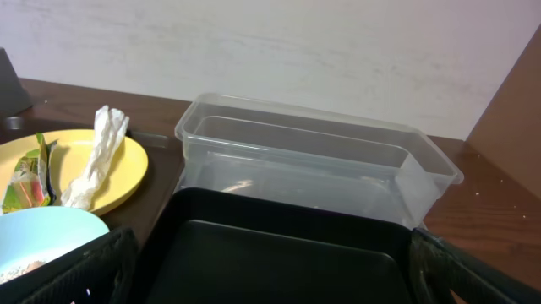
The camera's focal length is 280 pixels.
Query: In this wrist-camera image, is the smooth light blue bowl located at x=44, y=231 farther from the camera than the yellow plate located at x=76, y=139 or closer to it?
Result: Closer.
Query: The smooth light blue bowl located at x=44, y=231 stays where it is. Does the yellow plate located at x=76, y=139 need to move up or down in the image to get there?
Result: Down.
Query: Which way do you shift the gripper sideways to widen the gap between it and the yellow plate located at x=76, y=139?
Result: Right.
